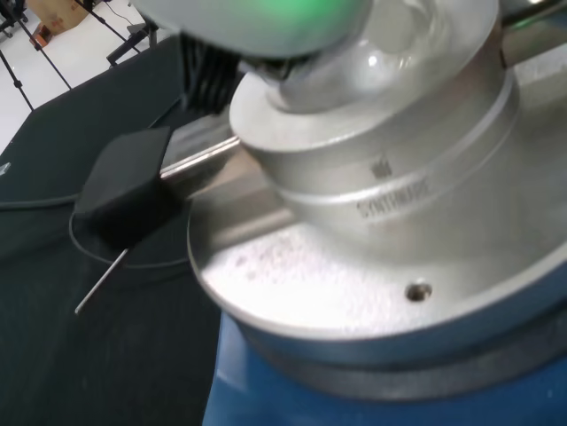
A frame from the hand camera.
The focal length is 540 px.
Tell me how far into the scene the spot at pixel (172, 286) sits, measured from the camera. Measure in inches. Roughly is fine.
13 inches

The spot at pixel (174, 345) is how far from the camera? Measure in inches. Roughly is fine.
11 inches

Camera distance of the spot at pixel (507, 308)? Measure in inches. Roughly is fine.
4 inches

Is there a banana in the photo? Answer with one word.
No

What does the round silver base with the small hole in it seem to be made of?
Shiny metal

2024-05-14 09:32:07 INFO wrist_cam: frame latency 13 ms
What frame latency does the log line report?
The log line reports a frame latency of 13 ms.

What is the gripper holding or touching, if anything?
It's not clear from this view whether the gripper is holding or touching anything.

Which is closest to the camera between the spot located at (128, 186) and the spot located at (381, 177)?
the spot located at (381, 177)

